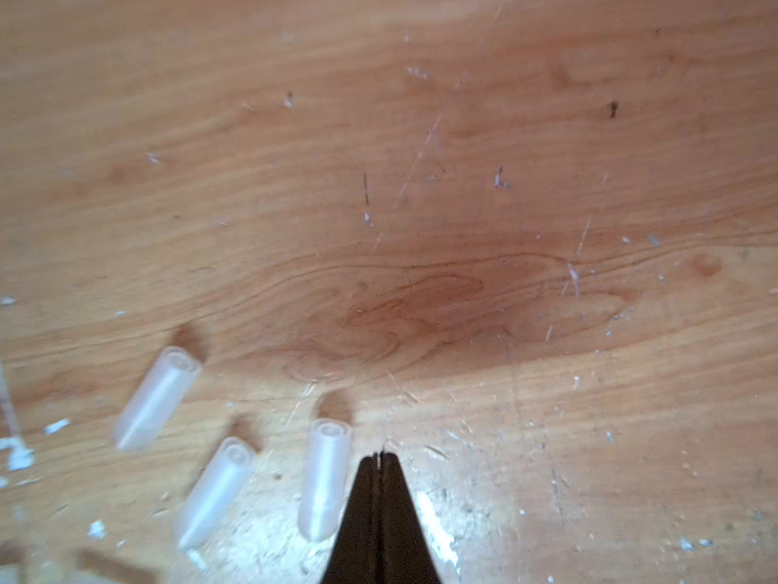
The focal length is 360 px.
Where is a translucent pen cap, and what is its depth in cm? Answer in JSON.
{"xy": [176, 368], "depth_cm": 13.2}
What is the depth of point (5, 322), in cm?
15.0
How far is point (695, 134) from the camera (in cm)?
13.0
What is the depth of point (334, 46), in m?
0.139
